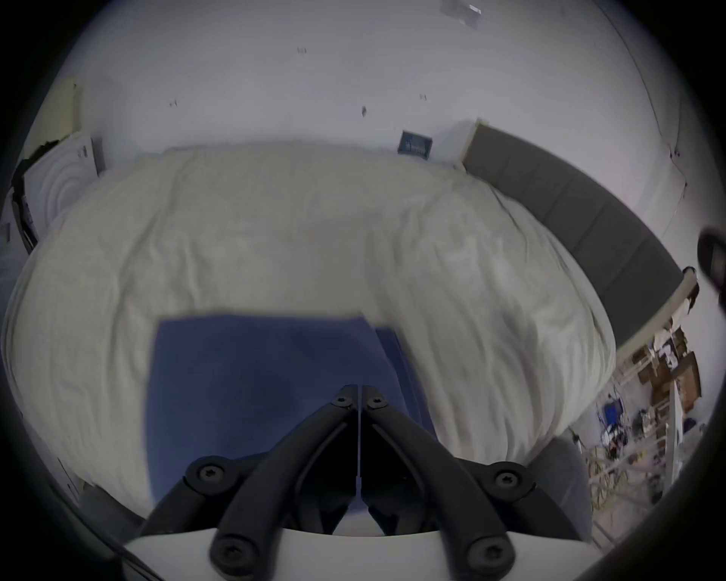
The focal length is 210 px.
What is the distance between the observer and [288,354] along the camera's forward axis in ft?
0.571

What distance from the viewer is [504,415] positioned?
17.7 centimetres

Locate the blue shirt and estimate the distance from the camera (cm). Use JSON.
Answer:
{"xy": [256, 376], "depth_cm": 15.5}

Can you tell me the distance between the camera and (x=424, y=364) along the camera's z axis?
0.666 ft

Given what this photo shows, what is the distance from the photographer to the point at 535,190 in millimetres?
558

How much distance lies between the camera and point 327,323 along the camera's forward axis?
0.669 feet

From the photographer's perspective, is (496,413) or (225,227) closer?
(496,413)

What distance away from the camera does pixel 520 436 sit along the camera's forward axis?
16.4 centimetres

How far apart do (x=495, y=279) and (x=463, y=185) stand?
0.502 m

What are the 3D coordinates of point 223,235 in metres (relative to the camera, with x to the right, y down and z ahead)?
(-0.198, -0.080, 0.258)

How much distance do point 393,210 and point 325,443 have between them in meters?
0.402

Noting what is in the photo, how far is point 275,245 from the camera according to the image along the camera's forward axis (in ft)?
0.882

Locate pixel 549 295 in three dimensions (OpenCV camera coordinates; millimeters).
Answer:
(396, 8, 345)

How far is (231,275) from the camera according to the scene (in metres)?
0.222

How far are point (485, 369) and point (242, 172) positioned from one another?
60.7cm

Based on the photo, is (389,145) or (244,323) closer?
(244,323)

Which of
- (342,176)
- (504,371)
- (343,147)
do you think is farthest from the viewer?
(343,147)

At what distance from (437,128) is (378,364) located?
1220 mm
